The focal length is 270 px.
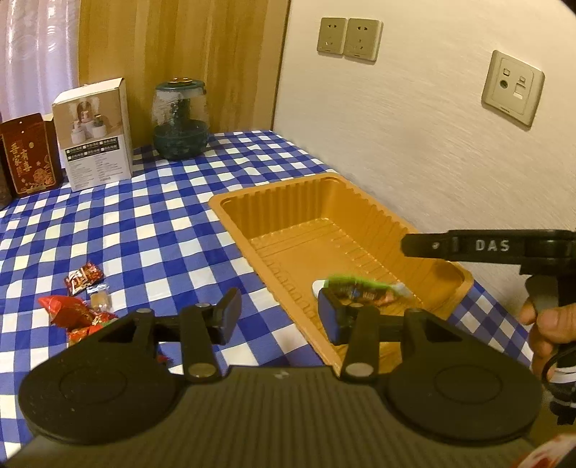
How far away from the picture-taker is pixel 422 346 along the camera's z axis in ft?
0.21

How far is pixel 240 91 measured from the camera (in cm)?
62.6

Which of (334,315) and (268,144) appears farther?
(268,144)

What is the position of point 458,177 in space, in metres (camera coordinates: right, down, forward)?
(0.277, -0.077, 0.343)

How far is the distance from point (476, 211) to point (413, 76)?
0.787ft

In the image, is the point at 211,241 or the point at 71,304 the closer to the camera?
the point at 71,304

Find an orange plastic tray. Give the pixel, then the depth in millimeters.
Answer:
(284, 201), 376 millimeters

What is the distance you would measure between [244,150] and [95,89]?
0.36 meters

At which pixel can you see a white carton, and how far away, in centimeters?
(93,133), 37.1 centimeters

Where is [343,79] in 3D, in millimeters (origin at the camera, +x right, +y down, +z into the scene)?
(133, -306, 483)

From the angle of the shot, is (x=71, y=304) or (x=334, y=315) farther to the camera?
(x=71, y=304)

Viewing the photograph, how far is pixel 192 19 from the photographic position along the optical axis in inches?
17.48

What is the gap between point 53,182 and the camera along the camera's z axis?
39.6cm

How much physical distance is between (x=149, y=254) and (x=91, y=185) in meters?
0.25

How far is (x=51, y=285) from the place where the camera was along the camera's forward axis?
0.816ft

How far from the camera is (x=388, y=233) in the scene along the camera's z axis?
34.4cm

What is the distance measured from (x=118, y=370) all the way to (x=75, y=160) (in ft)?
1.63

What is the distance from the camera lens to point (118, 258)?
30.8cm

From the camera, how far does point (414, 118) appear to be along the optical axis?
0.38 meters

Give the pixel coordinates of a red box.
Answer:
(28, 154)

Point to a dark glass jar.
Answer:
(180, 118)
